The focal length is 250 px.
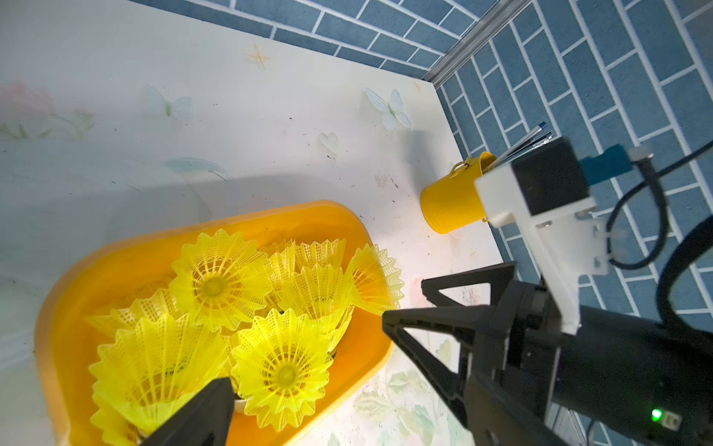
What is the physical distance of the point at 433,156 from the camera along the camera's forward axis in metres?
0.53

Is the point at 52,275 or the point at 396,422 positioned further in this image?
the point at 396,422

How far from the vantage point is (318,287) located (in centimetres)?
22.6

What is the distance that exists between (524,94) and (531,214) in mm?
552

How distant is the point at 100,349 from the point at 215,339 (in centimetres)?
5.8

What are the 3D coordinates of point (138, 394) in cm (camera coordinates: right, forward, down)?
(-12.0, 14.3, 8.4)

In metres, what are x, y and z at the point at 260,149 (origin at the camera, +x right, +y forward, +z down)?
(-0.108, 0.306, -0.102)

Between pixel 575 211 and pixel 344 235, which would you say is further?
pixel 344 235

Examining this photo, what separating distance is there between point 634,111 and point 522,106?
0.16 metres

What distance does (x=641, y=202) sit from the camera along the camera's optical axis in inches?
16.91

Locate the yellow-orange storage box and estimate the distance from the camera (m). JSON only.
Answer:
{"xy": [116, 255], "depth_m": 0.156}

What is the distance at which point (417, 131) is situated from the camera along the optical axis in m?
0.52

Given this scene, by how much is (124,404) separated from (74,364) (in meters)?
0.04

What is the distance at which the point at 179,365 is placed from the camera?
16.1cm

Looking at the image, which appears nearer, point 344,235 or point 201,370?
point 201,370

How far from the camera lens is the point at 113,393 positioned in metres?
0.14

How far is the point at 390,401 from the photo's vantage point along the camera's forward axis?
1.034 ft

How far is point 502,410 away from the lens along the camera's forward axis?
0.07m
